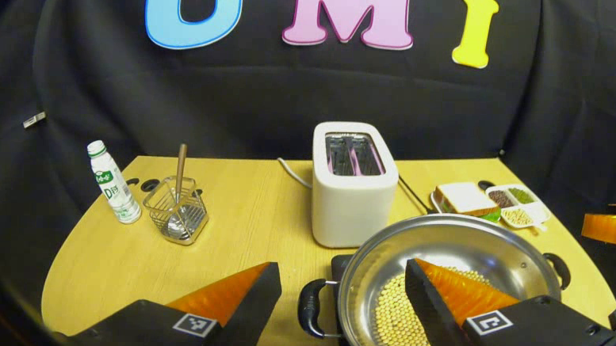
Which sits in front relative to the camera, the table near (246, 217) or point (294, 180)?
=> The table near (246, 217)
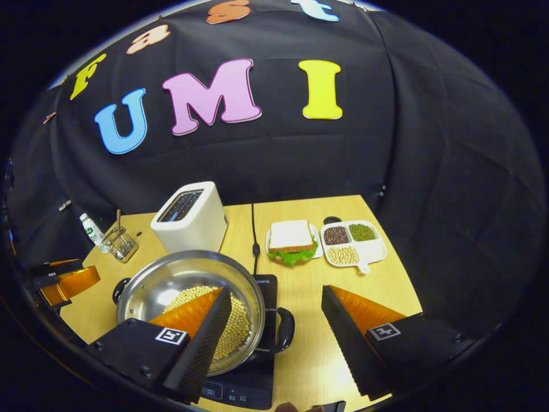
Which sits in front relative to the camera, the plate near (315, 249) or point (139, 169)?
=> The plate near (315, 249)
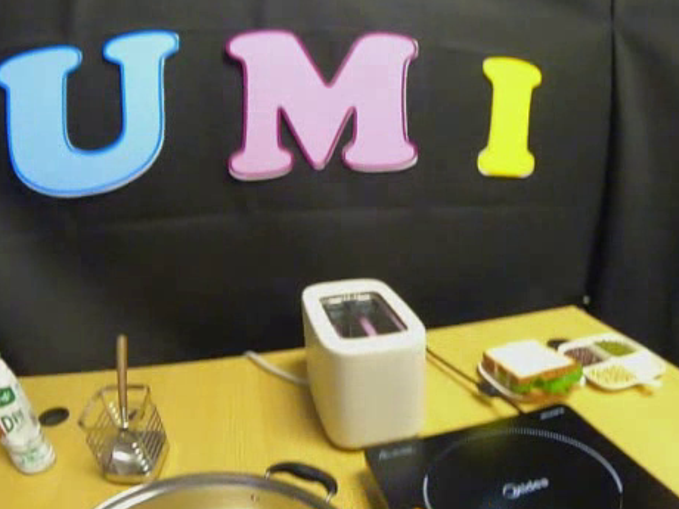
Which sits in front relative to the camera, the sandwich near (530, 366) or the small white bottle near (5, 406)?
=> The small white bottle
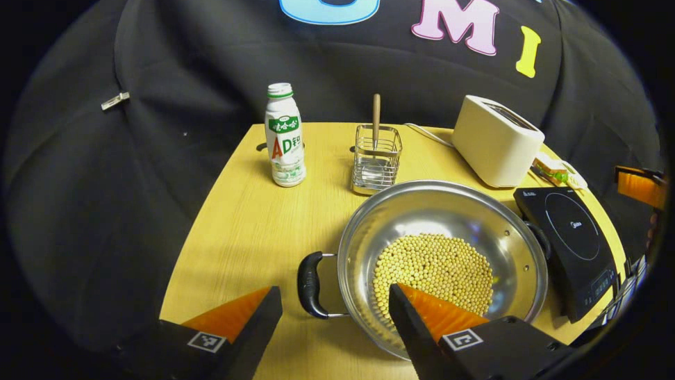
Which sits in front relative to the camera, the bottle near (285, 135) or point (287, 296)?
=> Point (287, 296)
